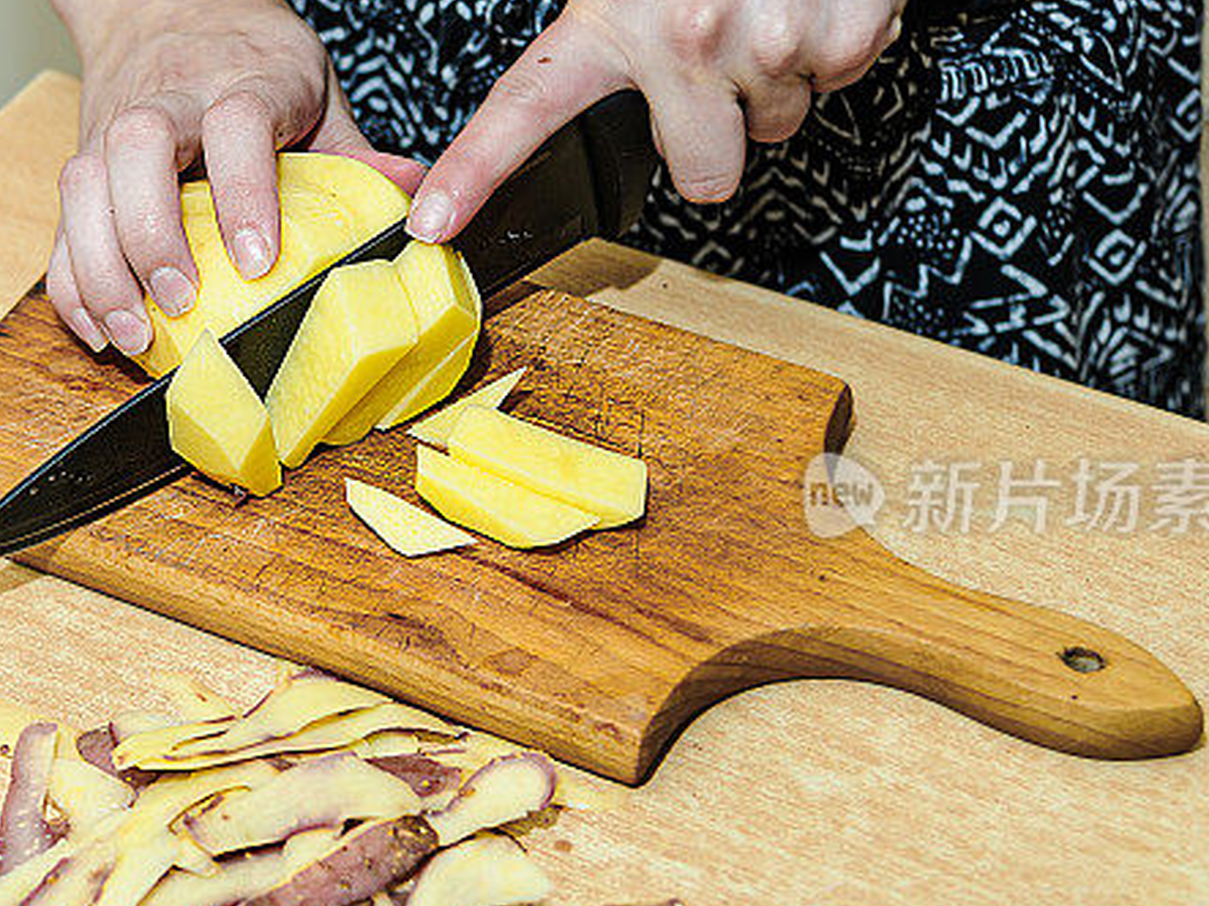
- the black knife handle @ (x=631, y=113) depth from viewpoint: 67.7 centimetres.
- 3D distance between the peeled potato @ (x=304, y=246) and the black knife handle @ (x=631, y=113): 8.4 centimetres.
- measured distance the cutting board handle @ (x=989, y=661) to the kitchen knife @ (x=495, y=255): 15.3 centimetres.
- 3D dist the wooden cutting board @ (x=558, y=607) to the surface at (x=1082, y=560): 12.2 centimetres.
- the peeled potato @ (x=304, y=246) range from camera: 66.3 centimetres.
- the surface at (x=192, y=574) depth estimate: 63.3 centimetres.
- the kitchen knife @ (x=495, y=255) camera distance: 68.1 centimetres.
